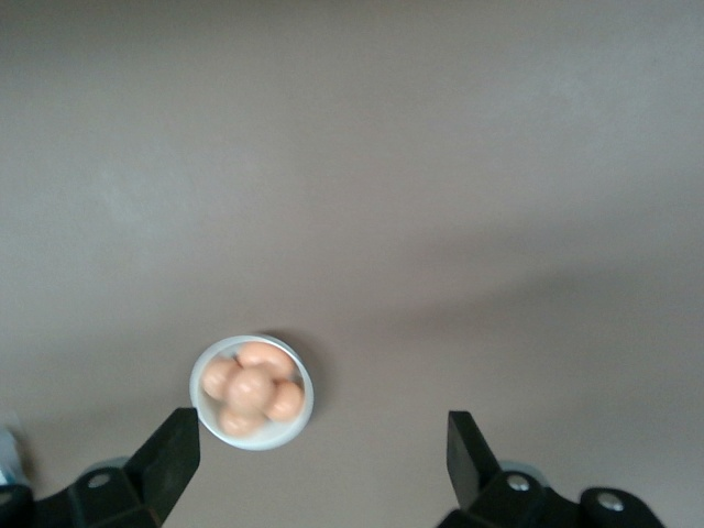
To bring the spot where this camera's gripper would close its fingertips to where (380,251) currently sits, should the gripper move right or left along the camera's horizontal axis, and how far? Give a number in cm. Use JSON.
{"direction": "right", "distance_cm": 3.8}

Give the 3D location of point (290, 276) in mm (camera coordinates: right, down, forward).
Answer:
(-68, 12, 458)

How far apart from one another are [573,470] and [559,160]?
35.5cm

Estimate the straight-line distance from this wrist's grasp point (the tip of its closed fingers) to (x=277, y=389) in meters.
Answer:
0.283

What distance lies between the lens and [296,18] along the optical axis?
420mm

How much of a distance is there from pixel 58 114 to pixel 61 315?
0.212 metres

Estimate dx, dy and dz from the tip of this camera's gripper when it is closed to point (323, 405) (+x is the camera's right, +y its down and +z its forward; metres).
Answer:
(-0.024, 0.098, 0.315)

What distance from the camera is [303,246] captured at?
453 mm

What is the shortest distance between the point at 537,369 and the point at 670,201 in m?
0.228

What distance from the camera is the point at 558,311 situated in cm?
46.5

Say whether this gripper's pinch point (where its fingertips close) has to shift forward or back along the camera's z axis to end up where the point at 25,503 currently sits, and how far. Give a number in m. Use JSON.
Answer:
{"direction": "back", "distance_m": 0.062}

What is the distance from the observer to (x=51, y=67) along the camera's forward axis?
1.395 ft

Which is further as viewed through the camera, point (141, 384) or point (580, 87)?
point (141, 384)

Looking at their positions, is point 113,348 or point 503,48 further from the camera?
point 113,348

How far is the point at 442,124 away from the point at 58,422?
0.537 meters

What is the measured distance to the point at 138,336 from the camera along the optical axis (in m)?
0.466

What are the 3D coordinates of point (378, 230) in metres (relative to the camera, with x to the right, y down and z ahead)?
(0.025, -0.037, 0.451)

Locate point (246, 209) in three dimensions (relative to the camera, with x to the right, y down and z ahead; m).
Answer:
(-0.113, -0.059, 0.447)

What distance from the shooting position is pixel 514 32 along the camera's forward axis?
424mm

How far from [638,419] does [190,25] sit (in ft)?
2.117

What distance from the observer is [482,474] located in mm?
113

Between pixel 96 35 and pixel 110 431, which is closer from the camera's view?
pixel 96 35

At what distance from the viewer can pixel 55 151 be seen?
0.437 metres

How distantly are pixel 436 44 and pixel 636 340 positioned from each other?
1.269 feet

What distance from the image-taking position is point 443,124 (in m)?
0.436
